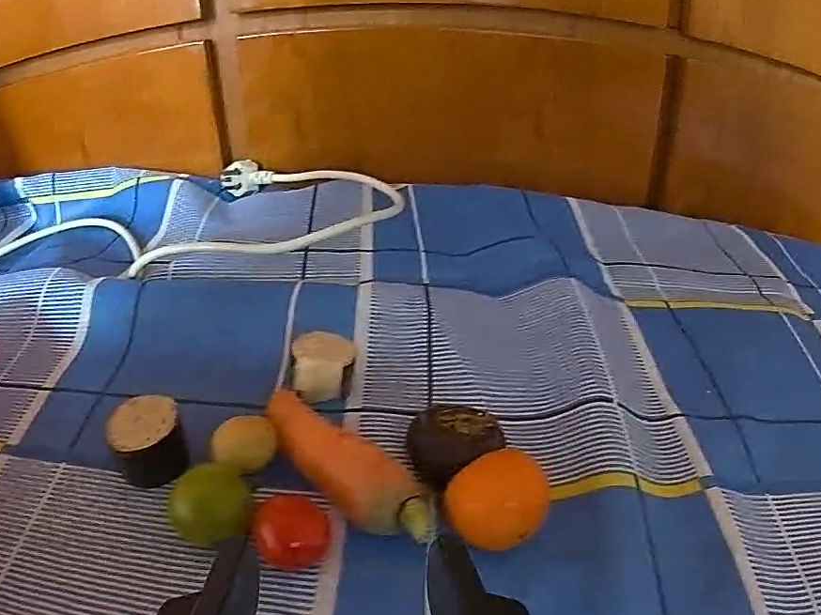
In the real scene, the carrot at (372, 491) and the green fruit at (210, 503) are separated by 6.1 centimeters, point to point.
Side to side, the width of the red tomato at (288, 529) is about 2.9 centimeters.
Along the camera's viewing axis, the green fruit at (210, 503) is 21.2 centimeters out.
